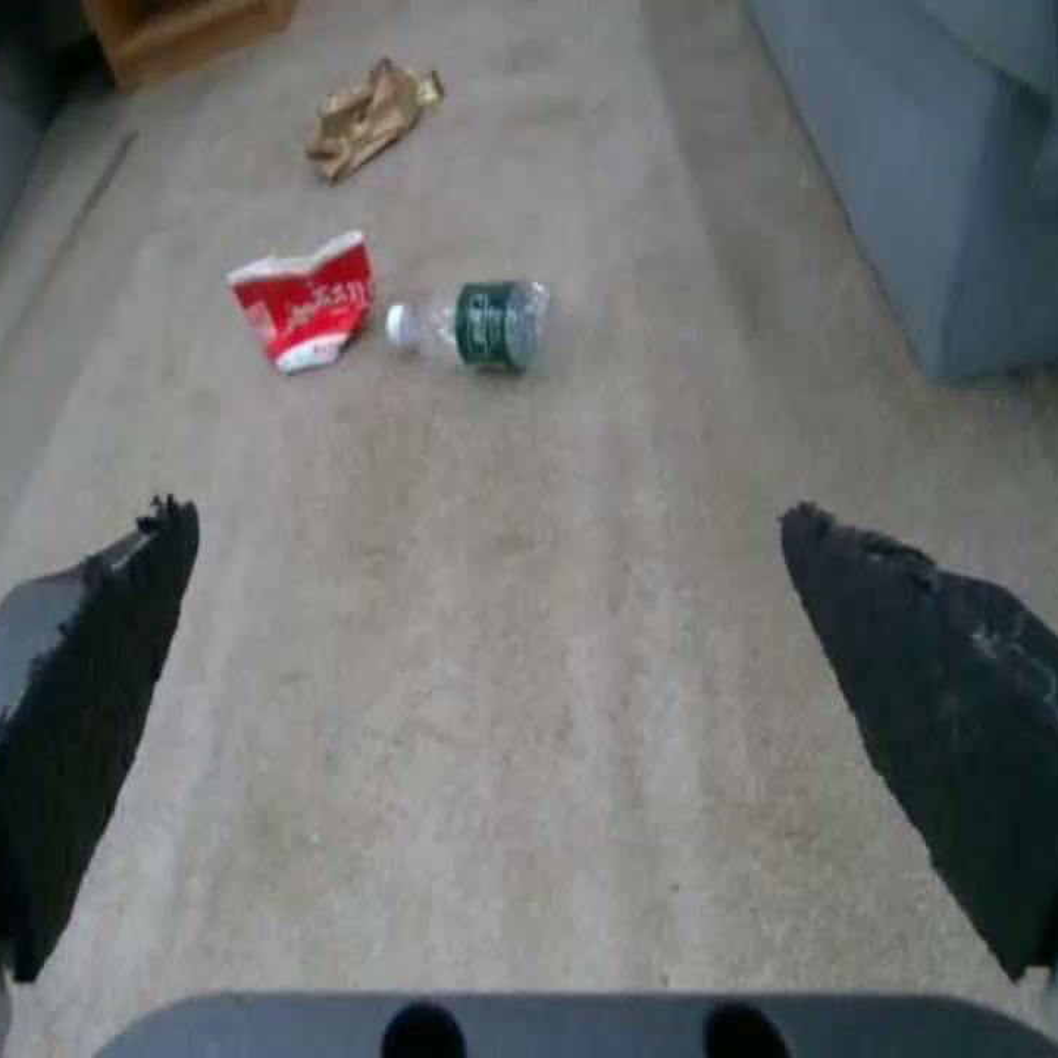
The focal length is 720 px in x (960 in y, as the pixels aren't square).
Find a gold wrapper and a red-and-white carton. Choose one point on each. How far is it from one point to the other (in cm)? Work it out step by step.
Gold wrapper: at (371, 115), depth: about 101.1 cm
Red-and-white carton: at (303, 300), depth: about 77.3 cm
Gap across the image: about 26.0 cm
Depth gap = 101.1 - 77.3 = 23.8 cm
Total distance = sqrt(gap across the image^2 + depth gap^2) = sqrt(26.0^2 + 23.8^2) = 35.2 cm
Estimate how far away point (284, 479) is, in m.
0.691
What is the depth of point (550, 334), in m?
0.688
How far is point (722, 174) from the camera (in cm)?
74.4
